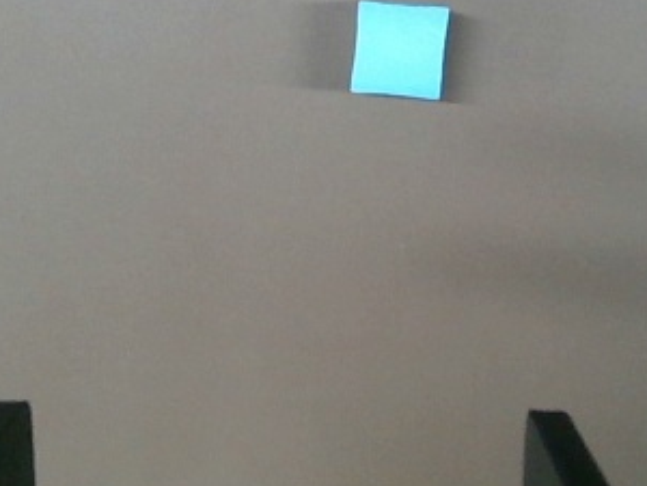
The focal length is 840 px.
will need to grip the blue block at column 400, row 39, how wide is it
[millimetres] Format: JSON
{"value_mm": 57}

